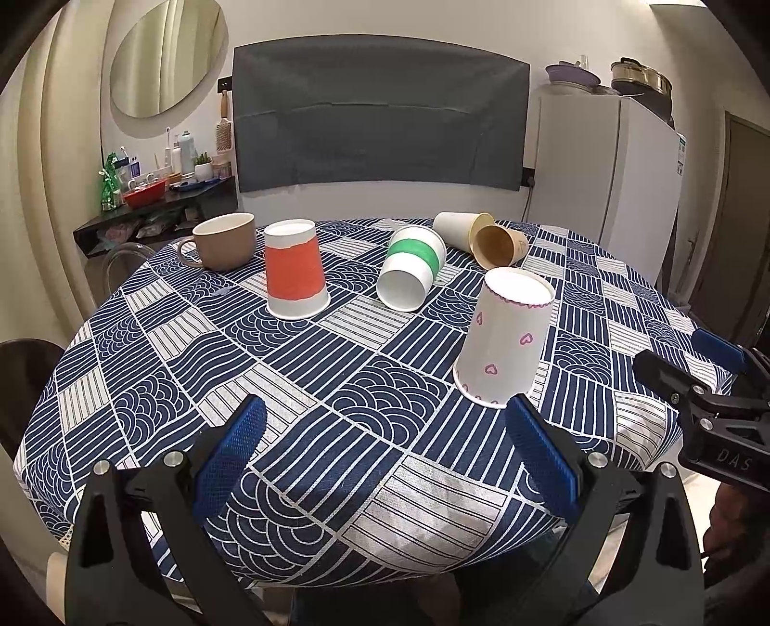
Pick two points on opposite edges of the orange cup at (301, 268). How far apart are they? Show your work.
Actual size ≈ 5.8 cm
Opposite edges: (266, 271), (322, 267)
Size in pixels = sqrt((322 - 266)^2 + (271 - 267)^2) = 56 px
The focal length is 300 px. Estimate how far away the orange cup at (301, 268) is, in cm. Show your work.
Depth = focal length * actual size / size in pixels = 300 * 5.8 / 56 = 31.1 cm
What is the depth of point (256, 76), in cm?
73.8
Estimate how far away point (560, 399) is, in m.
0.216
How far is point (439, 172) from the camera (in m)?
1.043
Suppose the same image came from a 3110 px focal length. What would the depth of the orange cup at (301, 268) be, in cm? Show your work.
Depth = focal length * actual size / size in pixels = 3110 * 5.8 / 56 = 322.1 cm
